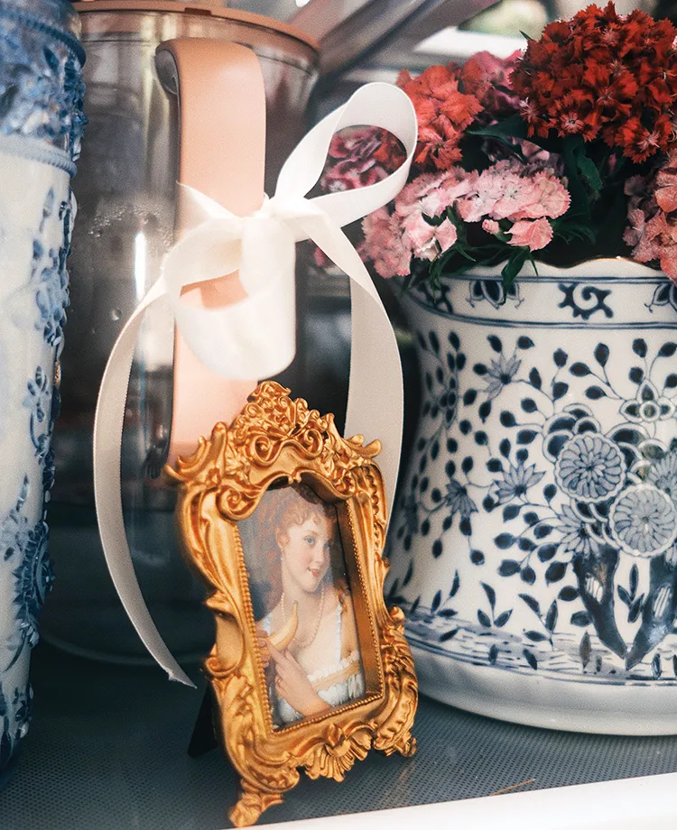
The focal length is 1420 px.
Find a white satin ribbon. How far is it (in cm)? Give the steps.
Position in the image: (265, 313)
Opposite edges: (116, 588), (392, 87)
Size in pixels = √((392 - 116)² + (588 - 87)²) = 572 px
Physical size ≈ 19.2 cm
Depth = focal length · physical size / size in pixels = 1420 · 19.2 / 572 = 47.7 cm
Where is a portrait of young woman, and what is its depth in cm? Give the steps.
Position in the image: (302, 604)
Opposite edges: (284, 487), (317, 713)
Size in pixels = √((317 - 284)² + (713 - 487)²) = 228 px
Physical size ≈ 7.7 cm
Depth = focal length · physical size / size in pixels = 1420 · 7.7 / 228 = 48.0 cm
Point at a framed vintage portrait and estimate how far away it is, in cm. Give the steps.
Position in the image: (294, 598)
Opposite edges: (265, 382), (319, 775)
Size in pixels = √((319 - 265)² + (775 - 382)²) = 397 px
Physical size ≈ 13.3 cm
Depth = focal length · physical size / size in pixels = 1420 · 13.3 / 397 = 47.6 cm
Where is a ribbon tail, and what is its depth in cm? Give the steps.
Position in the image: (112, 488)
Opposite edges: (144, 297), (173, 679)
Size in pixels = √((173 - 144)² + (679 - 297)²) = 383 px
Physical size ≈ 12.8 cm
Depth = focal length · physical size / size in pixels = 1420 · 12.8 / 383 = 47.5 cm
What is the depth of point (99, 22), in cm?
53.1
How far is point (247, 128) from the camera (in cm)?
49.5
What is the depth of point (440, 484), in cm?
56.7
